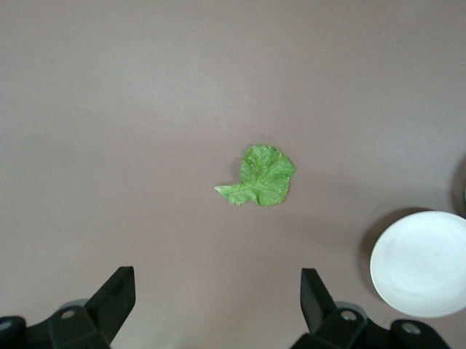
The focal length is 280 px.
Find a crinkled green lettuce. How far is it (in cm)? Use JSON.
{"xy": [267, 171], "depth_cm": 58.7}
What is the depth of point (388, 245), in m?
0.58
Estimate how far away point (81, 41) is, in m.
0.60
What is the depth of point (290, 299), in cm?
63.7
